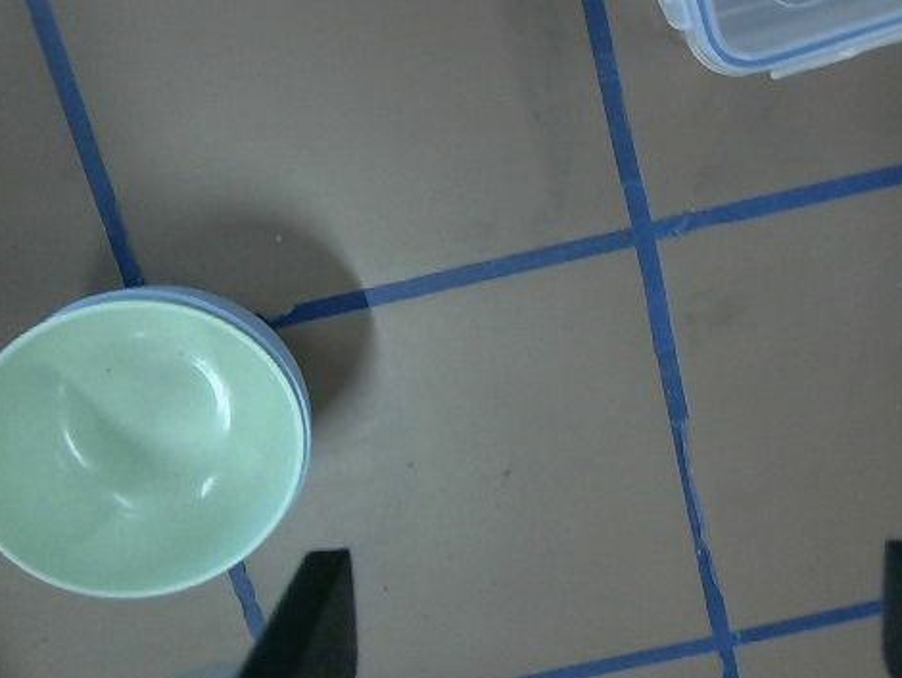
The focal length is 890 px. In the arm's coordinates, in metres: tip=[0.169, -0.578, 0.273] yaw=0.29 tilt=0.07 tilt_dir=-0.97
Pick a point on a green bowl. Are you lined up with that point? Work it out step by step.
Green bowl: pixel (131, 456)
Spot straight below the gripper: (559, 261)
Offset right in the picture ≈ -0.212 m
Offset up in the picture ≈ -0.087 m
Picture right, in the arm's axes = (cos(yaw), sin(yaw)) = (cos(0.29), sin(0.29)) = (0.958, 0.286)
Picture up, in the arm's axes = (-sin(yaw), cos(yaw)) = (-0.286, 0.958)
Move = offset right × picture right + offset up × picture up = -0.212 × (0.958, 0.286) + (-0.087) × (-0.286, 0.958) = (-0.178, -0.144) m
New position = tip + move = (0.169, -0.578) + (-0.178, -0.144) = (-0.009, -0.722) m
Length of the move = √((-0.178)² + (-0.144)²) = 0.229 m
Lined up (within 0.02 m)? 0.229 ≥ 0.02, so no
